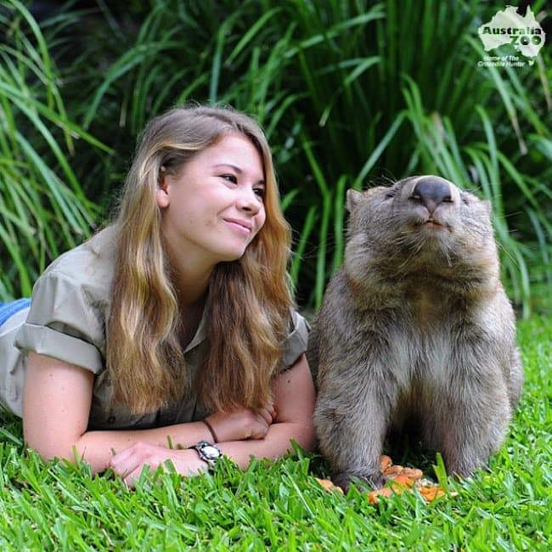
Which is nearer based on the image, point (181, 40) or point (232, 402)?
point (232, 402)

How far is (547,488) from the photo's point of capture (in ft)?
8.95

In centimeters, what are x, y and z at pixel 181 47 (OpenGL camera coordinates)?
(-71, 172, -642)

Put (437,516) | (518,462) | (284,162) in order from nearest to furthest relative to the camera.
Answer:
(437,516)
(518,462)
(284,162)

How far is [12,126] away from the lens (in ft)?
15.5

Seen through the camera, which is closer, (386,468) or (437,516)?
(437,516)

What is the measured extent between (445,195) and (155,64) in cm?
443

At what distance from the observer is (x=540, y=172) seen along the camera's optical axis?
6.51 m

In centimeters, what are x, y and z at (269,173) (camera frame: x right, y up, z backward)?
(-2, 40, -332)

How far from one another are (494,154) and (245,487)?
3356 millimetres

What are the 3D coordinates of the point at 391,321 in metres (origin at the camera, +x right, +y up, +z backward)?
(0.40, -0.16, -2.96)

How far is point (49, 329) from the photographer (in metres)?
2.95

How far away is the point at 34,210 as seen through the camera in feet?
15.7

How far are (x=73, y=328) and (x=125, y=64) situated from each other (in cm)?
377

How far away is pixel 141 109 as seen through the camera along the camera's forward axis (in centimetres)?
600

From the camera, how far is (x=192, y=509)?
8.41 ft

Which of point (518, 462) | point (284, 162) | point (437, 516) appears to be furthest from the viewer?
point (284, 162)

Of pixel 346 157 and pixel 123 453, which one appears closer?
pixel 123 453

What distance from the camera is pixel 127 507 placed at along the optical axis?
2.56m

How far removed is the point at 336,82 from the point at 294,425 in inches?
129

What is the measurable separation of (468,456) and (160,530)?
3.72 feet

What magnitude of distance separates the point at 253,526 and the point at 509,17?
178 inches

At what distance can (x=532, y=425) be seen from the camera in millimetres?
3447
